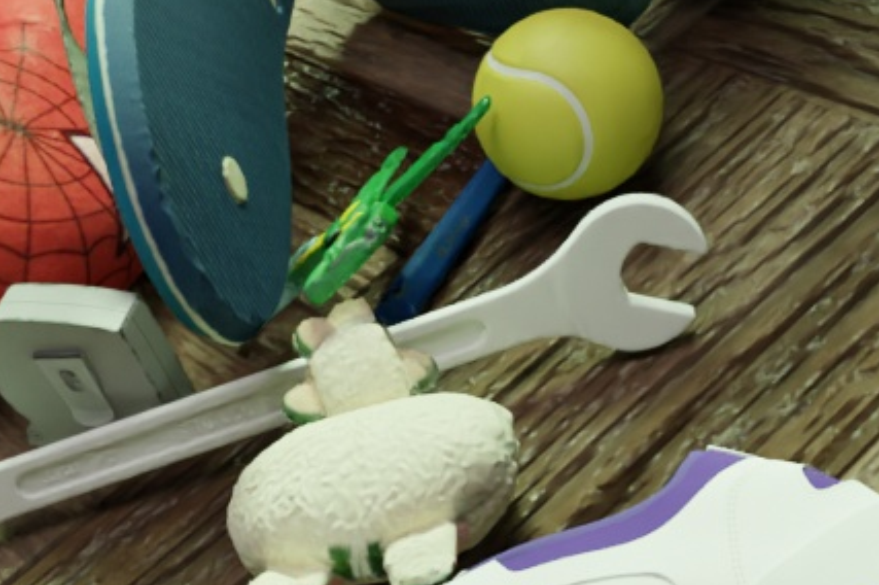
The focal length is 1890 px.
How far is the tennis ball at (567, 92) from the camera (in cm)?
64.5
